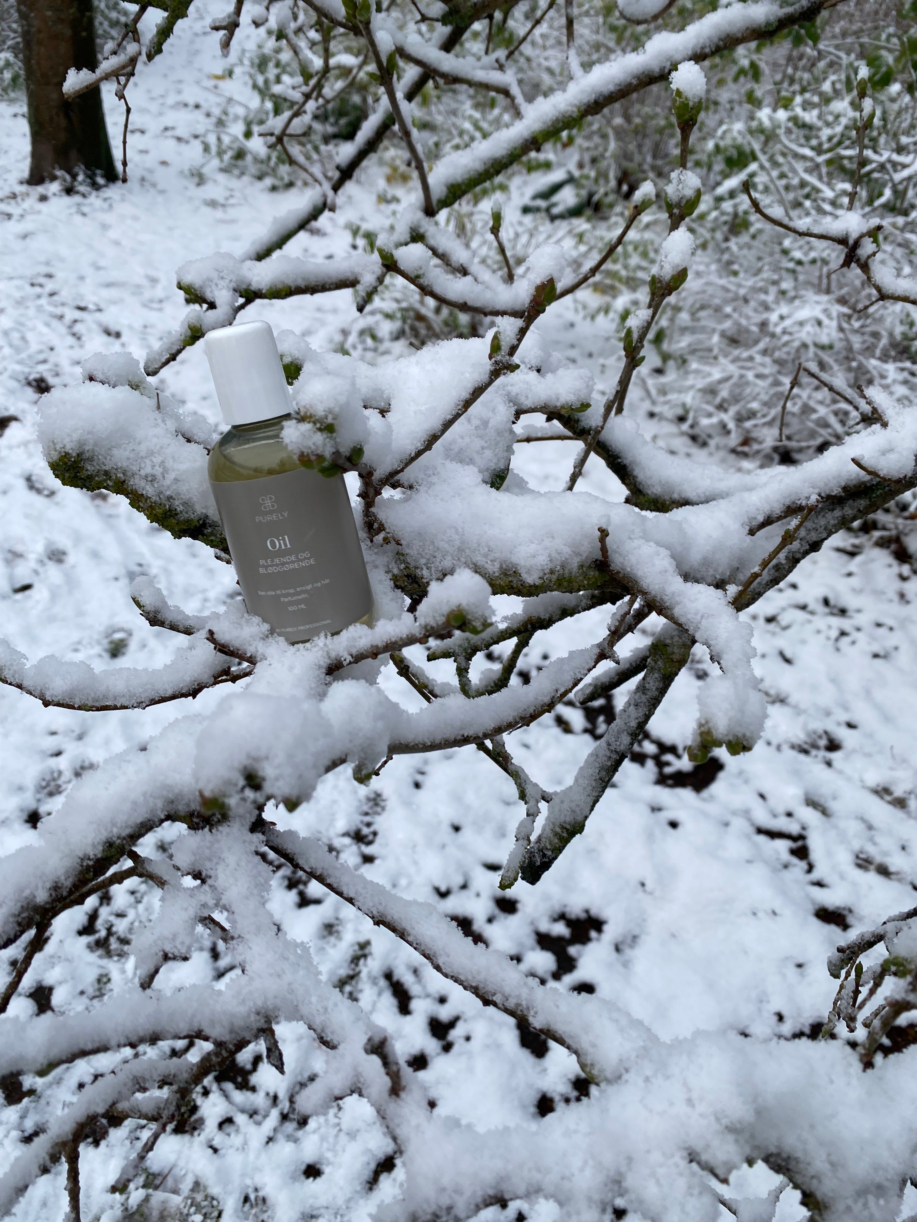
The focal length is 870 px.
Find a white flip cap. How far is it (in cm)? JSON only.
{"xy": [247, 373], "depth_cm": 34.5}
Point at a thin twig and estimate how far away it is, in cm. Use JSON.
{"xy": [399, 118], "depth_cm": 48.5}
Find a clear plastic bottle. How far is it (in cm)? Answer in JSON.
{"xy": [280, 499], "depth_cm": 33.1}
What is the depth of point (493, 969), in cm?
34.7
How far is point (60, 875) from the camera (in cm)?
29.9
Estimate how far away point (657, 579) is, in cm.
33.6
